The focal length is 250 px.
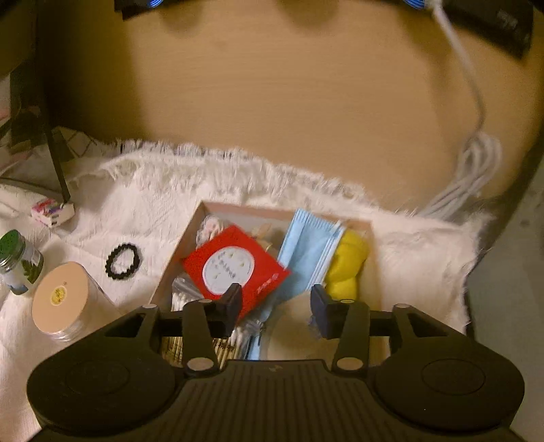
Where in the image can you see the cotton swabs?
(180, 299)

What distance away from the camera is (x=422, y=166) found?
0.843 ft

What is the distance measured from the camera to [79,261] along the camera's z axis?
28.0cm

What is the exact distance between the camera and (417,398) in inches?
1.60

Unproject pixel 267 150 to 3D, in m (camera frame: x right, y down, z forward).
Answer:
(-0.013, -0.103, 0.306)

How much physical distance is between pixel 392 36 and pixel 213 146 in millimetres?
258

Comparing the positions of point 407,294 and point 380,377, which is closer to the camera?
point 380,377

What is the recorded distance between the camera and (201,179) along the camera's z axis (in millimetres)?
289

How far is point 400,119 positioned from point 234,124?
196mm

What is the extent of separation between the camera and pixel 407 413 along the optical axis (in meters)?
0.038

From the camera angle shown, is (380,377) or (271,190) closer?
(380,377)

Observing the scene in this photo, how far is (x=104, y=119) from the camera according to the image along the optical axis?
1.032ft

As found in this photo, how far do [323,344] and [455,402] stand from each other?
147mm

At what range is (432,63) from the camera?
0.173 metres

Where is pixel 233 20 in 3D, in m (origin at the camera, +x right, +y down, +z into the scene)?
(-0.048, -0.226, 0.196)

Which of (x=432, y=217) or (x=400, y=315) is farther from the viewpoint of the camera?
(x=432, y=217)

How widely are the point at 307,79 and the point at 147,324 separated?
0.853 ft

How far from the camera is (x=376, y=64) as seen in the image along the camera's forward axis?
19.7 centimetres

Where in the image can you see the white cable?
(473, 177)
